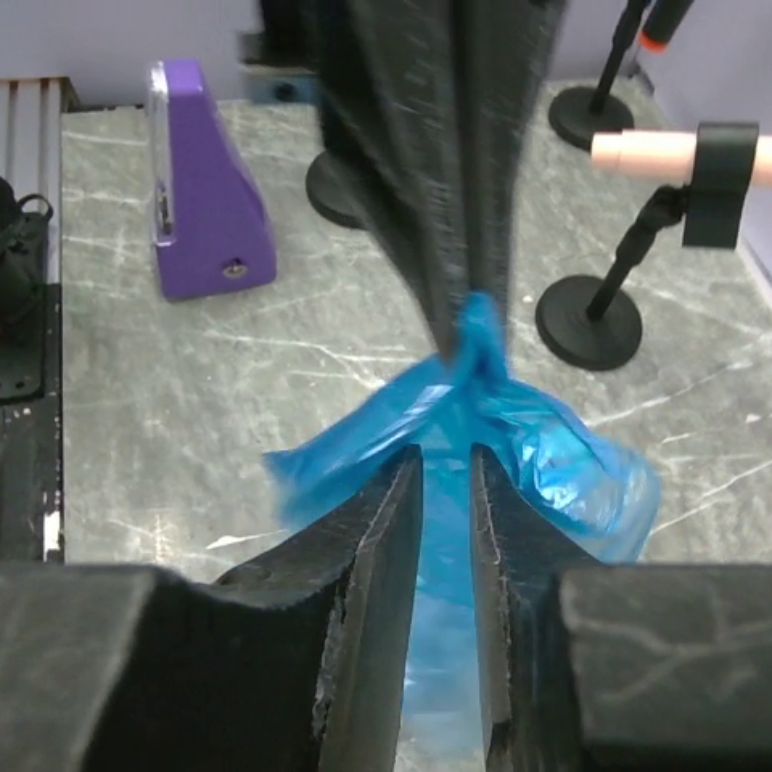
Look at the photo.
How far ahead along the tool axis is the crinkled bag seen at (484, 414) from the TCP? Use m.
Around 0.005 m.
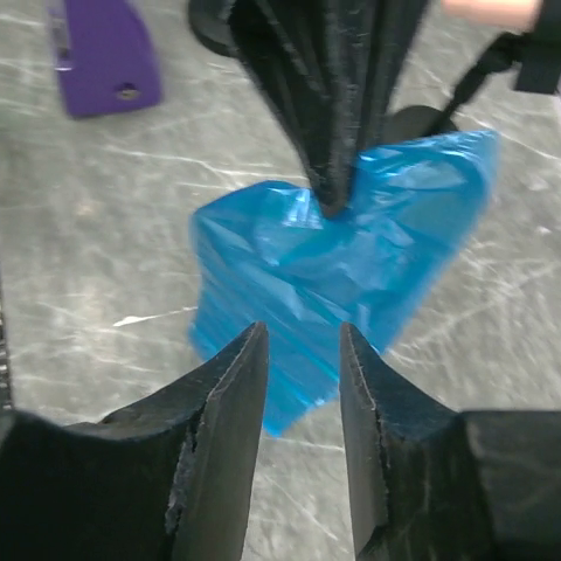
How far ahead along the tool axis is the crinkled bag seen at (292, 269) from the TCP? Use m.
Around 0.041 m.
